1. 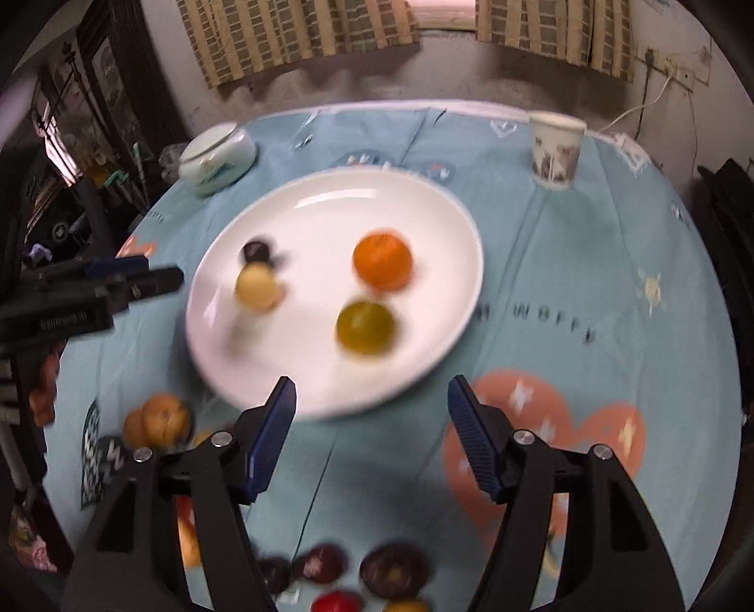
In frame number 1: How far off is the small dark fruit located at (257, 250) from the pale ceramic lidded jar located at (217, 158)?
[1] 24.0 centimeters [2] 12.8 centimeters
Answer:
[1] 24.0 centimeters
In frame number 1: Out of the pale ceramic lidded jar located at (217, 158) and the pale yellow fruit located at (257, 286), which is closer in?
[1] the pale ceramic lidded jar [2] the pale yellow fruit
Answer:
[2] the pale yellow fruit
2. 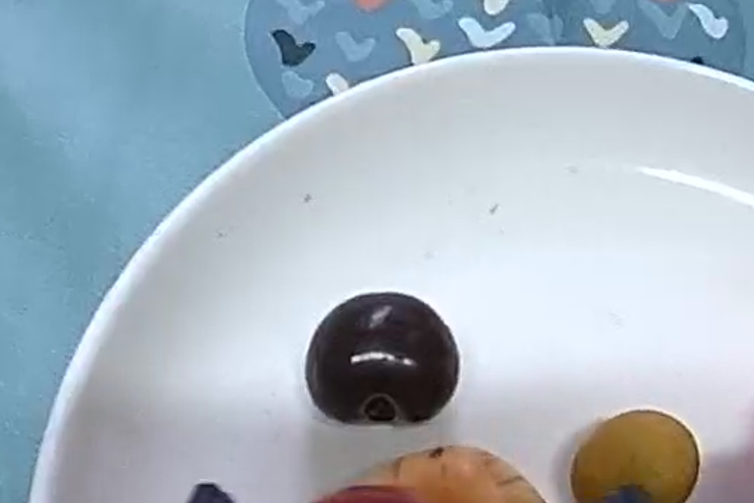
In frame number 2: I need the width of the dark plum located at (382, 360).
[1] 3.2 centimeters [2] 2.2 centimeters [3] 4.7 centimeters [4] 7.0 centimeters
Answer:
[1] 3.2 centimeters
